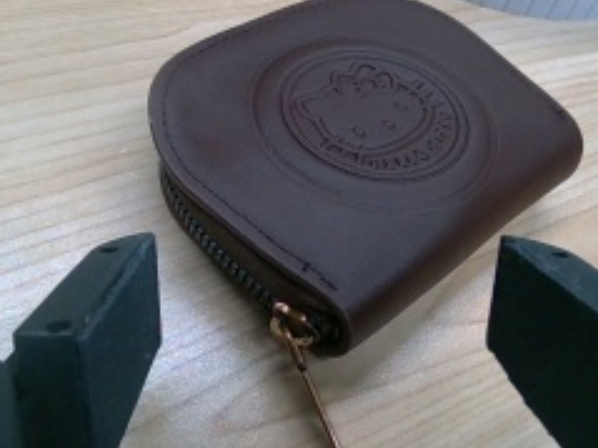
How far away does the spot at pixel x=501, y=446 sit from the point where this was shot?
12.4 cm
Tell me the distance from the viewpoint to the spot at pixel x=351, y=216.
12.1 cm
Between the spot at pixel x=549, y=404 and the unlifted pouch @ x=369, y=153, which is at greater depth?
the unlifted pouch @ x=369, y=153
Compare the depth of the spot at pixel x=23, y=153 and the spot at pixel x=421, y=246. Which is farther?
the spot at pixel x=23, y=153
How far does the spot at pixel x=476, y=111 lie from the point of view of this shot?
14.8 cm
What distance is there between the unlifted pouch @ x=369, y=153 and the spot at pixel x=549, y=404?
6.9 cm
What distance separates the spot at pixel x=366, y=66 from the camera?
15.0 cm
